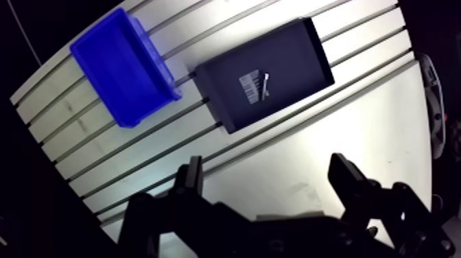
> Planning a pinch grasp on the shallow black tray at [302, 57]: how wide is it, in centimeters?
12.9 cm wide.
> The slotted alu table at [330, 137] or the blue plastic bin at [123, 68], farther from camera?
The slotted alu table.
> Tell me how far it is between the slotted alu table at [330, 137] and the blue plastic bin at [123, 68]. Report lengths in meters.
The distance is about 0.404 m.
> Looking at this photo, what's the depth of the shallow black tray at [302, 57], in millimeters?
430 mm, roughly.
